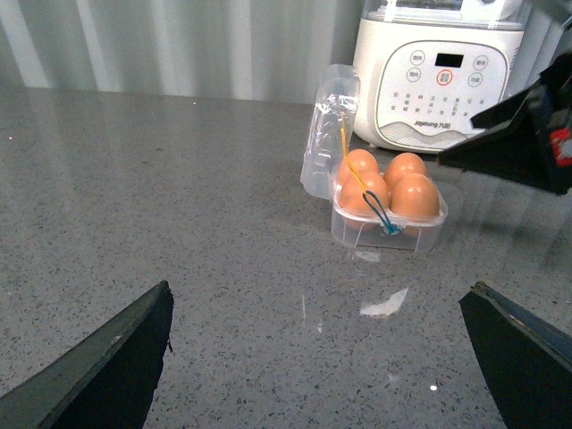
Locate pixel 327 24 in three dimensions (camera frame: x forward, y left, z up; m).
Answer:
(0.662, -0.078, 0.365)

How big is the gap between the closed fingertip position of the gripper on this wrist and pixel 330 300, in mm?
166

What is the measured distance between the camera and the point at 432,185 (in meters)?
0.306

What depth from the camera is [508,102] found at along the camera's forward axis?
0.315m

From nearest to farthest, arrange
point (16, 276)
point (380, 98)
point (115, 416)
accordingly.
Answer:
point (115, 416), point (16, 276), point (380, 98)

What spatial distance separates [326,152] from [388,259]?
0.107 meters

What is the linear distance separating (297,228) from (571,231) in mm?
287

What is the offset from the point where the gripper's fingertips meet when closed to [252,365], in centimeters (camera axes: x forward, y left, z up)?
(11.1, 2.9, -6.6)

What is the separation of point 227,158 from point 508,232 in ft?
1.117

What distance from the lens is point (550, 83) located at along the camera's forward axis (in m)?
0.247

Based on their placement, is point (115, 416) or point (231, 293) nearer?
point (115, 416)

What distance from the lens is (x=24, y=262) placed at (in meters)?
0.281

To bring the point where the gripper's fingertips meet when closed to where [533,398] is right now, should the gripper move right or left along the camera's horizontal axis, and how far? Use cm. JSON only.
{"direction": "right", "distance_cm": 4.5}

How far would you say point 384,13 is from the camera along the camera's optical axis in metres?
0.450

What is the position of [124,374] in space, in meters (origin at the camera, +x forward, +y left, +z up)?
(0.075, 0.034, -0.033)

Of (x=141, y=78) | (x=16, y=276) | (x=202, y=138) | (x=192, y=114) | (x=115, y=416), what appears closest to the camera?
(x=115, y=416)

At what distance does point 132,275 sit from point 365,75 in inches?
15.04

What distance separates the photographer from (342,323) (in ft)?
0.801

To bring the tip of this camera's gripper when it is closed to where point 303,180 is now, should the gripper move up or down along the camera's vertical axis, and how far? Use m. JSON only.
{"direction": "up", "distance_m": 0.056}

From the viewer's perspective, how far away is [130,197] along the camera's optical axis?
1.239ft

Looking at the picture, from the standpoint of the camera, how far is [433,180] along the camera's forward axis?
0.454 metres

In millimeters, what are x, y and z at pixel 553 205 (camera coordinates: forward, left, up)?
(414, -314, 17)

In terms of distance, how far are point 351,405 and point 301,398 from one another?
28 millimetres

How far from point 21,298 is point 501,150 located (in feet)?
1.172

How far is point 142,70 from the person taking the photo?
72.0cm

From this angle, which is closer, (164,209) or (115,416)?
(115,416)

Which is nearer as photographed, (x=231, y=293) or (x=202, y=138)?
(x=231, y=293)
